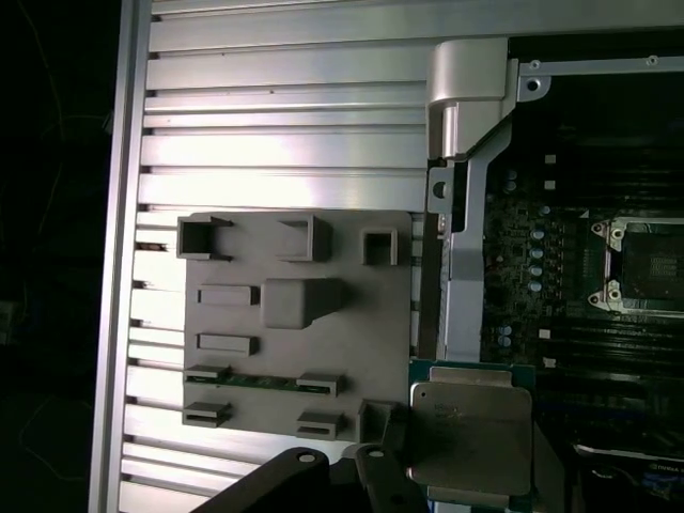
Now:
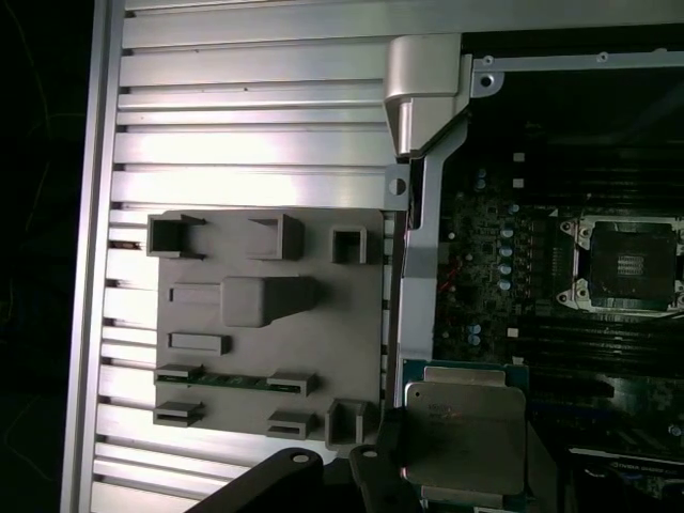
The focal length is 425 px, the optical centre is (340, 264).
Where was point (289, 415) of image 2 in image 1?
[317, 415]
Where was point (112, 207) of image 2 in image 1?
[139, 209]
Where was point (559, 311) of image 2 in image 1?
[590, 313]
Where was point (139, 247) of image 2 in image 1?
[165, 249]
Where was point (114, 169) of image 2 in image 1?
[141, 171]
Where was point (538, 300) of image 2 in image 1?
[569, 302]
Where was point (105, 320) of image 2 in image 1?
[132, 321]
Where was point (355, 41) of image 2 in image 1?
[383, 43]
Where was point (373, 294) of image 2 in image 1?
[402, 295]
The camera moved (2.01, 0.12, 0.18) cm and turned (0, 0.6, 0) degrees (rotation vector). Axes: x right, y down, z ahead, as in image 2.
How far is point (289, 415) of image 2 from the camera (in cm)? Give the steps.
Same point in image 1: (317, 415)
Lens distortion: small
Without the rotation = (317, 415) rotated by (0, -0.6, 0) degrees = (313, 415)
Parallax in x = 313 - 289 = 24 px
Pixels from centre = 313 - 340 = -27 px
Depth = (focal length × move right - pixels from centre × move ahead) / parallax = (425 × 2.01 - (-27) × 0.18) / 24 = (854.25 - (-4.86)) / 24 = 859.11 / 24 = 35.8 cm
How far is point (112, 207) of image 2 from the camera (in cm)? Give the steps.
Same point in image 1: (139, 209)
Lens distortion: small
Without the rotation = (139, 209) rotated by (0, -0.6, 0) degrees = (134, 209)
Parallax in x = 134 - 112 = 22 px
Pixels from centre = 134 - 340 = -206 px
Depth = (focal length × move right - pixels from centre × move ahead) / parallax = (425 × 2.01 - (-206) × 0.18) / 22 = (854.25 - (-37.08)) / 22 = 891.33 / 22 = 40.5 cm
